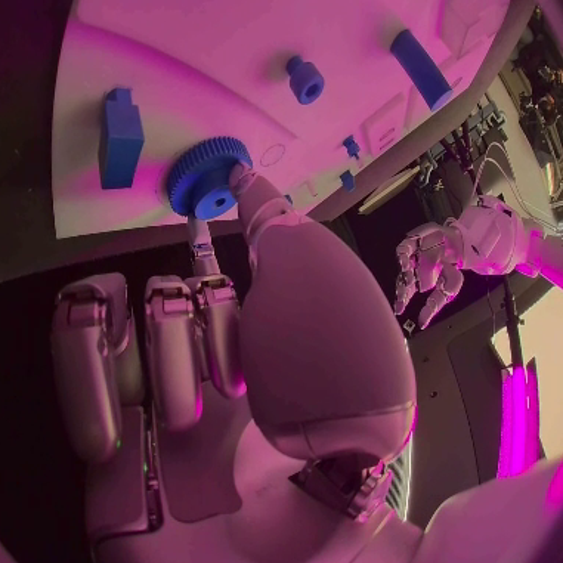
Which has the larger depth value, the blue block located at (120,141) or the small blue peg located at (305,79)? The small blue peg
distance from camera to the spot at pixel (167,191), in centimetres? ~11.1 cm
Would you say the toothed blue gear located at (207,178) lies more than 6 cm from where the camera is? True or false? True
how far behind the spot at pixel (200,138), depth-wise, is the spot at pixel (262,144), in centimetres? ~3.7 cm
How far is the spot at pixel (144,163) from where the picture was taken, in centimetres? ~8.2 cm
